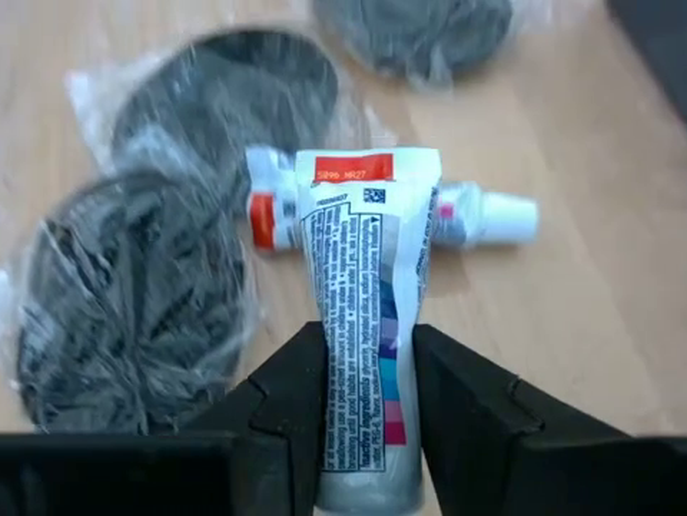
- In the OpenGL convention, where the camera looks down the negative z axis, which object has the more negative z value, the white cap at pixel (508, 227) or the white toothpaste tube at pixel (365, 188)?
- The white cap.
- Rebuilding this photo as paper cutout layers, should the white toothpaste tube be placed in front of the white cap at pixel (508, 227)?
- Yes.
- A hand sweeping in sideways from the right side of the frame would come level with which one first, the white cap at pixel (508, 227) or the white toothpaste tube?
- The white cap.
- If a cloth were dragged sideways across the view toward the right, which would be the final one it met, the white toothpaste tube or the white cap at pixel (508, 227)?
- The white cap.
